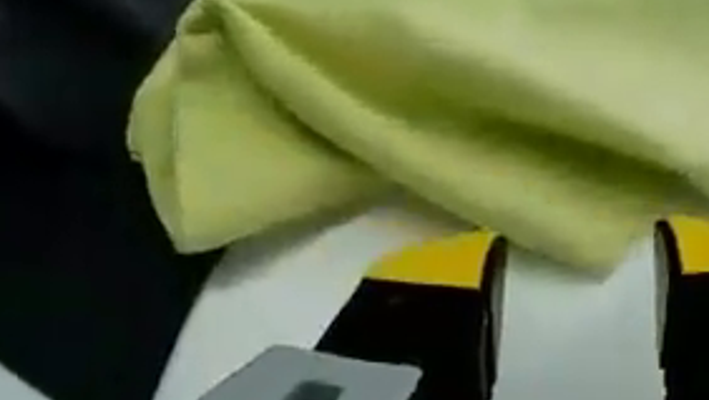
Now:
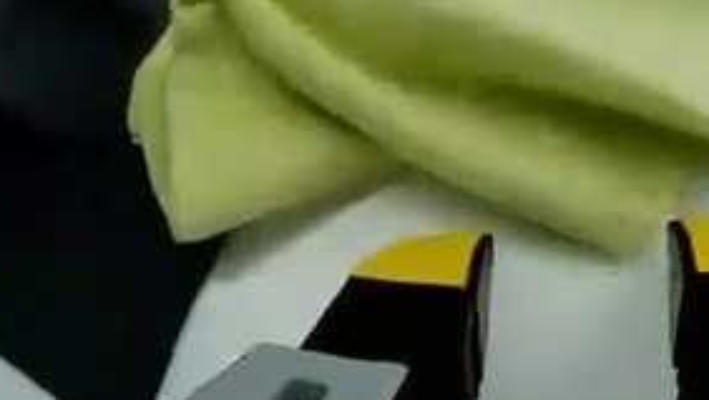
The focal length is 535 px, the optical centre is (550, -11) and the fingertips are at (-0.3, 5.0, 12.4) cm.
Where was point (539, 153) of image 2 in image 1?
[523, 182]
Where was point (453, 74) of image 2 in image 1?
[447, 106]
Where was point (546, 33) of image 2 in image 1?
[531, 72]
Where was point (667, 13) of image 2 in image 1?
[637, 54]
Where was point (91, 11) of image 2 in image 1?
[89, 28]
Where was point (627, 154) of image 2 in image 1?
[603, 185]
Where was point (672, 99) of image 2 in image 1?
[643, 135]
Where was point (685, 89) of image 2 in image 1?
[655, 126]
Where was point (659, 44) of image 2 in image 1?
[630, 82]
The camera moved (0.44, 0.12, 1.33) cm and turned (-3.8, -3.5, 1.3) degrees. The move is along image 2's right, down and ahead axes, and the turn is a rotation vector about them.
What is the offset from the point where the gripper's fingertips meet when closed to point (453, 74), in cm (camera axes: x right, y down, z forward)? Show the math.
In image 1: (447, 106)
Lens distortion: too large to triangulate
Depth ≈ 13.2 cm
Right of the camera = (x − centre x) × depth ÷ focal length = (453 − 550) × 13.2 ÷ 535 = -2.4 cm
Down from the camera = (y − centre y) × depth ÷ focal length = (74 − (-11)) × 13.2 ÷ 535 = 2.1 cm
Offset = (right, down, depth) − fingertips = (-2.4, 2.1, 13.2) − (-0.3, 5.0, 12.4) = (-2.1, -2.9, 0.8) cm
Between the fingers? no
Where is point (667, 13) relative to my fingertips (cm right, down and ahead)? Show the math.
In image 1: (637, 54)
Lens distortion: small
Corrected for the turn = (637, 54) rotated by (3.8, 3.5, -1.3) degrees = (671, 16)
Parallax in x = 671 − 667 = 4 px, too small to triangulate
Depth ≈ 16.3 cm
Right of the camera = (x − centre x) × depth ÷ focal length = (667 − 550) × 16.3 ÷ 535 = 3.6 cm
Down from the camera = (y − centre y) × depth ÷ focal length = (13 − (-11)) × 16.3 ÷ 535 = 0.7 cm
Offset = (right, down, depth) − fingertips = (3.6, 0.7, 16.3) − (-0.3, 5.0, 12.4) = (3.9, -4.3, 3.9) cm
Between the fingers? no
